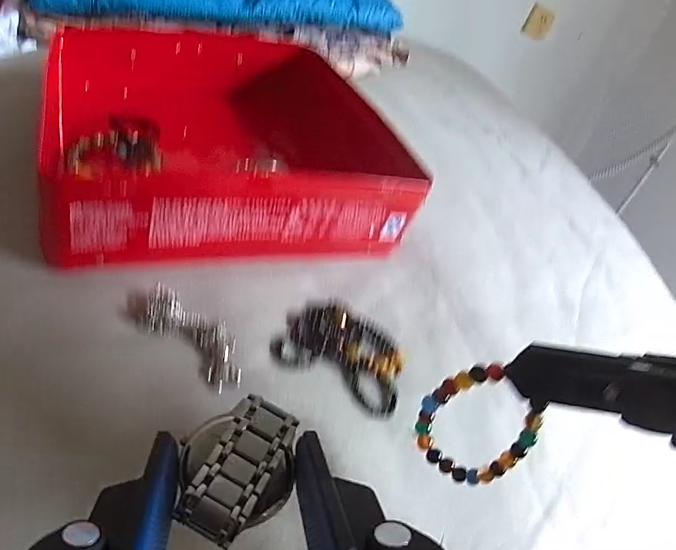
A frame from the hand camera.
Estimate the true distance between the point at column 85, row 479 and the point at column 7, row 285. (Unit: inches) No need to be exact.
5 inches
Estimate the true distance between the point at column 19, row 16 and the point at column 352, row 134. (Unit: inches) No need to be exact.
16 inches
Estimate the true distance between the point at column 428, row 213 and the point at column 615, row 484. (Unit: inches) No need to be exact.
11 inches
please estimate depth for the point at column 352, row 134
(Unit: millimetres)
It's about 400 millimetres away.
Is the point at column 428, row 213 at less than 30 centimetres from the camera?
no
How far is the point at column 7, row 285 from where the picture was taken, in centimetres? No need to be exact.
I'd estimate 22 centimetres.
